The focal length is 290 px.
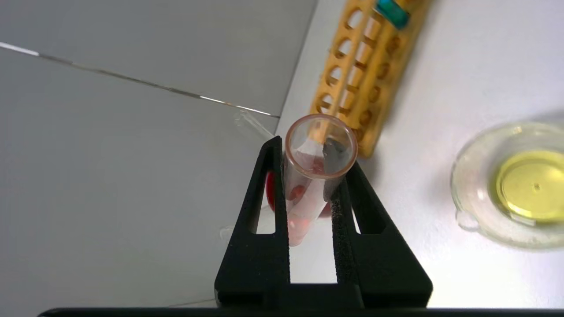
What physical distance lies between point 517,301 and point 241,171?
415 millimetres

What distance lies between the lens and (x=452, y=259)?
0.852ft

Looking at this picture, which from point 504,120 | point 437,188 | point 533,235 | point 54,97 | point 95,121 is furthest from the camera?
point 95,121

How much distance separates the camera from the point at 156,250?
0.500 meters

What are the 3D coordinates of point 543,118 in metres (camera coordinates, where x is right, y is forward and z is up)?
(0.208, 0.222, 0.030)

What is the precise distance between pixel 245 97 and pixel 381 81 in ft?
0.749

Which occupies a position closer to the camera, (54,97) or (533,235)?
(533,235)

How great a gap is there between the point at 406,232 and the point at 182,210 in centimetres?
36.4

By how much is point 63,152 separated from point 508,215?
49.5 cm

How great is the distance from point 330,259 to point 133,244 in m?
0.325

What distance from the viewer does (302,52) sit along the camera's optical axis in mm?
505

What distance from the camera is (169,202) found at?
478 mm

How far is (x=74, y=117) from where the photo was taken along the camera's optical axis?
364mm

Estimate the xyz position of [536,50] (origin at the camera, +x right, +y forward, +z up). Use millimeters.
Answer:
(212, 232, 87)

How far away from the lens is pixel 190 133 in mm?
453

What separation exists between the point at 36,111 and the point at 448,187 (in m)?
0.472

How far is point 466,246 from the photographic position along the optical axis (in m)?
0.252

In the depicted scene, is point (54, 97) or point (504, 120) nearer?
point (504, 120)

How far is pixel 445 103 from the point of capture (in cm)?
28.6

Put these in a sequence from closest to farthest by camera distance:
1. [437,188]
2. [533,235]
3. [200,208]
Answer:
1. [533,235]
2. [437,188]
3. [200,208]

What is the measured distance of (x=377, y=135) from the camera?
345 mm

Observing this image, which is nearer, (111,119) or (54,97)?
(54,97)

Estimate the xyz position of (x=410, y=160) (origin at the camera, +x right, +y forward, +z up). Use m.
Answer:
(0.143, 0.308, -0.004)
